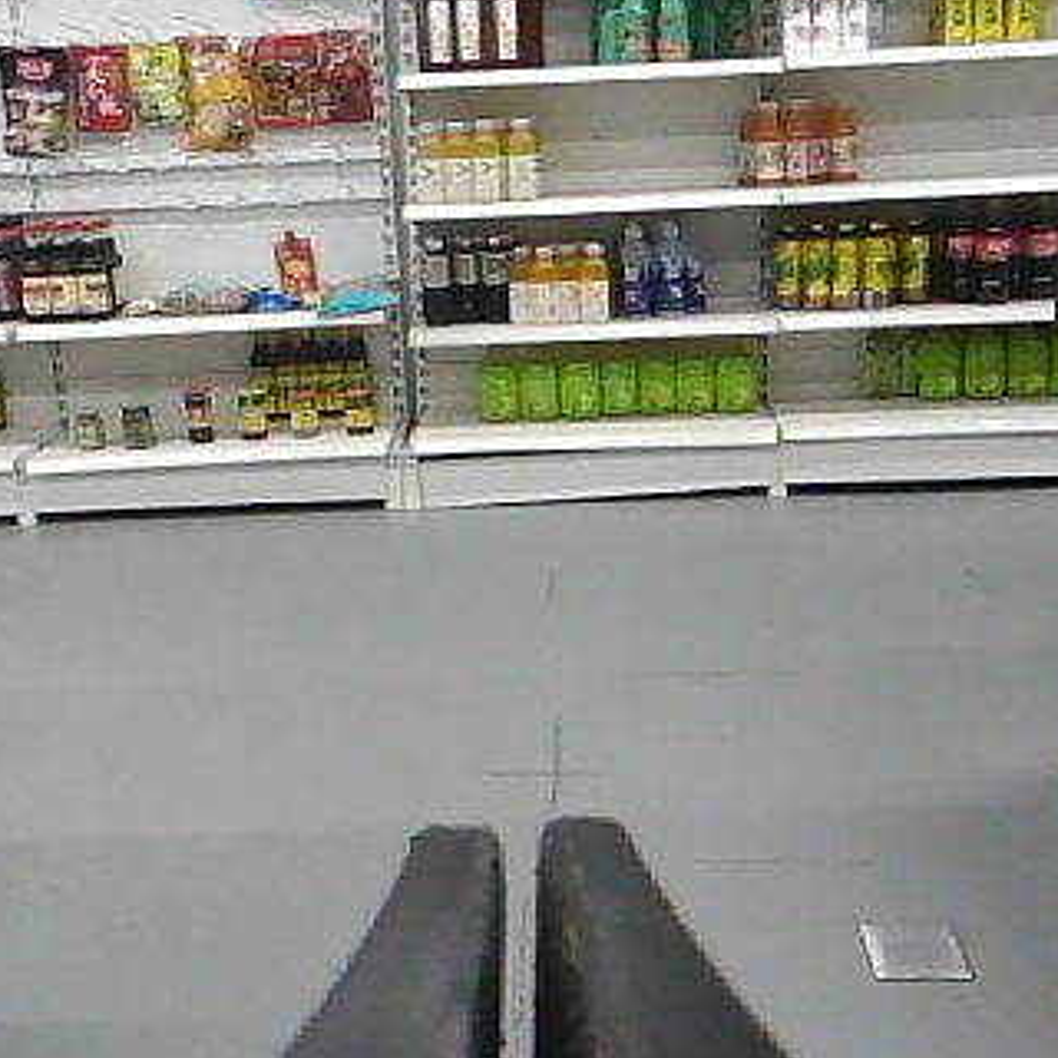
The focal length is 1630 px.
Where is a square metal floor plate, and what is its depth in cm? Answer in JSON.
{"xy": [900, 950], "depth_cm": 193.6}
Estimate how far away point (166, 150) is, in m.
4.057
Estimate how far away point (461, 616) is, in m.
3.161
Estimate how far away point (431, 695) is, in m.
2.759
